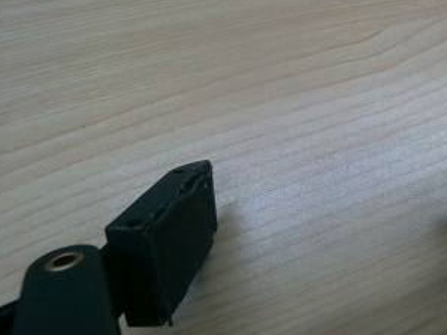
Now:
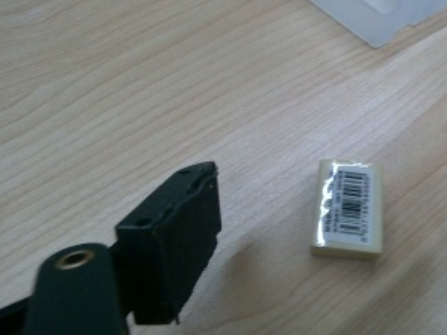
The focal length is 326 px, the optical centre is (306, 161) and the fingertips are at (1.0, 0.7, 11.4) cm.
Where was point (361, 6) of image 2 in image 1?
out of view
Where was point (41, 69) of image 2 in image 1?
[384, 11]
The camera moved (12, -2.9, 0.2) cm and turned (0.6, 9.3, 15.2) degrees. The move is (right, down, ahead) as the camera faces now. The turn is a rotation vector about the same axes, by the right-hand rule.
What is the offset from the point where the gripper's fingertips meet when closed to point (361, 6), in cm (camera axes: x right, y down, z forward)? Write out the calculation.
Same point in image 1: out of view, so can't triangulate
Depth ≈ 15.4 cm
Right of the camera = (x - centre x) × depth / focal length = (361 - 306) × 15.4 / 326 = 2.6 cm
Down from the camera = (y - centre y) × depth / focal length = (6 - 161) × 15.4 / 326 = -7.3 cm
Offset = (right, down, depth) - fingertips = (2.6, -7.3, 15.4) - (1.0, 0.7, 11.4) = (1.6, -8.0, 4.0) cm
Is that point where the fingertips would close? no
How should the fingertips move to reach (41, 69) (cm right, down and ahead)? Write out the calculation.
Same point in image 1: (384, 11)
Lens distortion: small
With the camera's turn undone = (384, 11) rotated by (-0.6, -9.3, -15.2) degrees = (290, 9)
Shift in x = 290 - 41 = 249 px
Pixels from centre = 290 - 306 = -16 px
Depth = (focal length × move right - pixels from centre × move ahead) / shift = (326 × 12 - (-16) × 0.2) / 249 = (3912 - (-3.2)) / 249 = 3915.2 / 249 = 15.7 cm
Right of the camera ≈ -13.0 cm
Down from the camera ≈ -4.5 cm
Offset = (right, down, depth) - fingertips = (-13.0, -4.5, 15.7) - (1.0, 0.7, 11.4) = (-14.0, -5.2, 4.3) cm
Is that point where the fingertips would close? no
